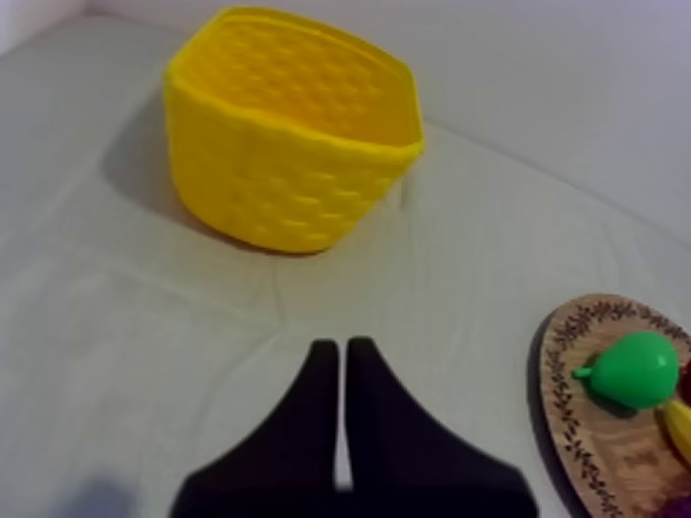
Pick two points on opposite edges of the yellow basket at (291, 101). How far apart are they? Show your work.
True size ~ 17.3 cm
Opposite edges: (165, 85), (397, 178)
Size in the image = sqrt((397 - 165)**2 + (178 - 85)**2) = 250 px
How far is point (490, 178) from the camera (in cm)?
64.5
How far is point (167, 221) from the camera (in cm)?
40.7
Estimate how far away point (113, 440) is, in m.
0.27
